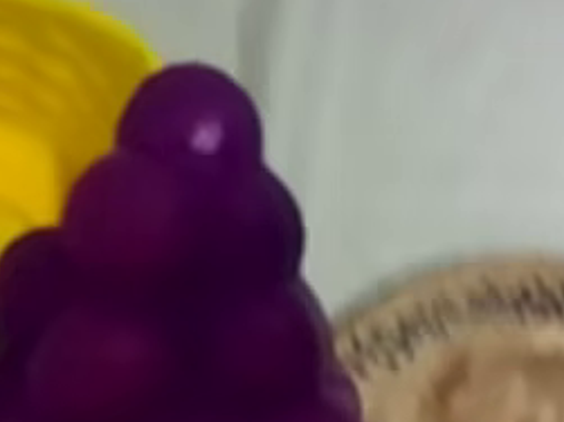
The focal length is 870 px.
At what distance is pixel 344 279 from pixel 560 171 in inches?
6.13

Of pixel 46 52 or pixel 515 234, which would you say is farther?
pixel 515 234

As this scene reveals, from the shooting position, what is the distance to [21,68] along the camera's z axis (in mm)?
383

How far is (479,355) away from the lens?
1.450 ft

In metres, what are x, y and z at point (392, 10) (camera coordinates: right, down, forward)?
(0.068, -0.119, 0.510)

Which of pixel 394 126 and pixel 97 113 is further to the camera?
pixel 394 126

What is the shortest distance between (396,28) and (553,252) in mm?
159

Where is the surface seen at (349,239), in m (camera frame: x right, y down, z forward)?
(0.036, 0.015, 0.461)

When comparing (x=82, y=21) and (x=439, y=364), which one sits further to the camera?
(x=439, y=364)

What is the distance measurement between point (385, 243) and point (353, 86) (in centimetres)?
9.1

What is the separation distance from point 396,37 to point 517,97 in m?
0.083

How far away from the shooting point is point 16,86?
39.2 centimetres

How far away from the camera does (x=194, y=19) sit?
0.454m

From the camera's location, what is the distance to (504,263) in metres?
0.471

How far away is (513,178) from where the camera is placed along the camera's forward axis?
495 millimetres

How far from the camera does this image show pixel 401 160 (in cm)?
48.2

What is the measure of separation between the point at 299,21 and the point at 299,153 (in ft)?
0.267

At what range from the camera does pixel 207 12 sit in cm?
45.7

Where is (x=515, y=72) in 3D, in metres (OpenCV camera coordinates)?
(0.145, -0.084, 0.517)

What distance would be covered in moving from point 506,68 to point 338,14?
0.361ft

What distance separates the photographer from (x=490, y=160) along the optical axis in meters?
0.495
